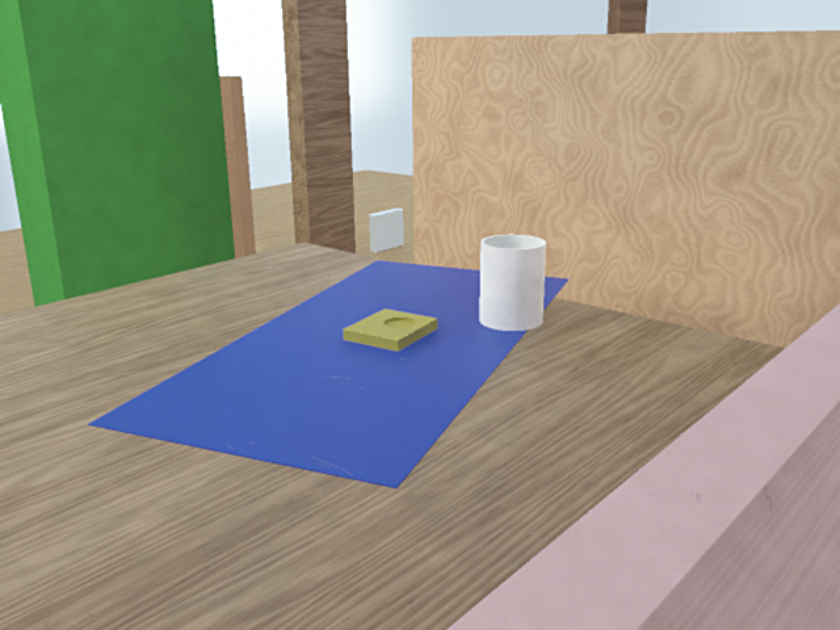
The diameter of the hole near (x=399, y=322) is 35 millimeters.
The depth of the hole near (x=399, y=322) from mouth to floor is 4 millimeters.
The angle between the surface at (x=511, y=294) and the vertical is 0°.
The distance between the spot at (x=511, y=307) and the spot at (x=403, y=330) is 121 millimeters.
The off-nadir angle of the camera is 71°.
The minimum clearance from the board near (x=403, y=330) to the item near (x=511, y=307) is 52 millimeters.
